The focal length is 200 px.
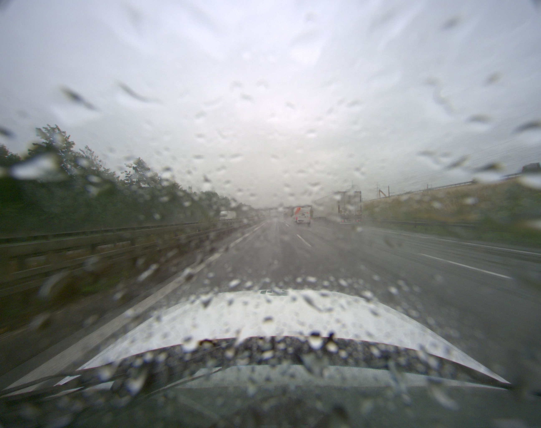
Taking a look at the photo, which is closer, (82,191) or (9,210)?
(9,210)

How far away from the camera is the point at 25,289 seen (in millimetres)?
3333

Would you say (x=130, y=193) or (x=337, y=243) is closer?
(x=337, y=243)

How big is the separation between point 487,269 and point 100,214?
148 feet

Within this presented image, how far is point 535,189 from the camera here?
50.1 ft

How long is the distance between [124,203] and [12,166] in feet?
48.1

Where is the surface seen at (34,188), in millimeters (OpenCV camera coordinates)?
(-30196, -2968, 25516)

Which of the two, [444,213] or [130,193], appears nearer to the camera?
[444,213]

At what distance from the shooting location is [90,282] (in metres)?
4.25

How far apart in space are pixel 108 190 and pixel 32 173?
1231 centimetres

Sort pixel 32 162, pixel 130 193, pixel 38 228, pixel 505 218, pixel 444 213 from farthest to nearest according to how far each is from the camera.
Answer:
pixel 130 193
pixel 32 162
pixel 38 228
pixel 444 213
pixel 505 218

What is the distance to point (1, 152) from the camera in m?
21.6

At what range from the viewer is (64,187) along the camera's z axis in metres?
32.2

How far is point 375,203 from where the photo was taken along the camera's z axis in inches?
831

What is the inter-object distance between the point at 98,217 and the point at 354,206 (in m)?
38.9

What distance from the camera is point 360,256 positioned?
2102 centimetres

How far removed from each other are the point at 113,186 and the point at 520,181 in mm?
57010

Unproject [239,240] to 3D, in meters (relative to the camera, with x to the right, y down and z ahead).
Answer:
(-2.10, 1.67, 12.41)

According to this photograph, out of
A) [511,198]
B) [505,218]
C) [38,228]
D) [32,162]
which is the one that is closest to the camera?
[505,218]

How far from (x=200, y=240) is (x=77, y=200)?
99.6 ft

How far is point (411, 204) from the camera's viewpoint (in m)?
28.1

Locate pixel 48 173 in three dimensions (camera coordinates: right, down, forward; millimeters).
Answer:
(-31247, -5363, 27986)

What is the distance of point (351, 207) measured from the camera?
859 inches
